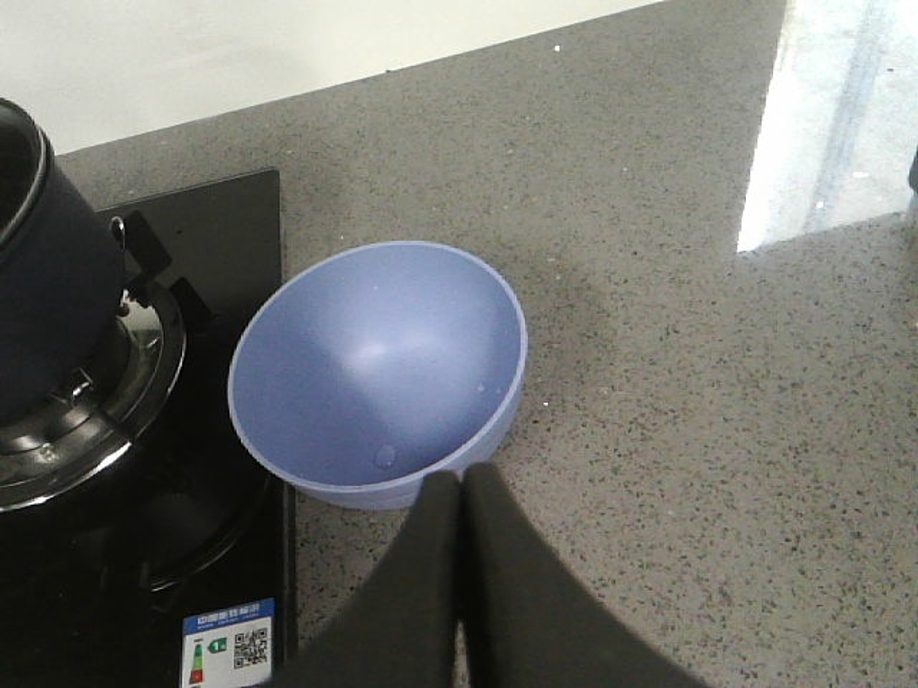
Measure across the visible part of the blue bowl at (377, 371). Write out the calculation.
Physical size ≈ 14.6 cm
Opposite edges: (250, 451), (514, 294)
Size in pixels = √((514 − 250)² + (451 − 294)²) = 307 px
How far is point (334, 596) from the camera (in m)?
0.346
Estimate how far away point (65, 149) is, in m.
0.634
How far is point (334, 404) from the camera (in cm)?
38.8
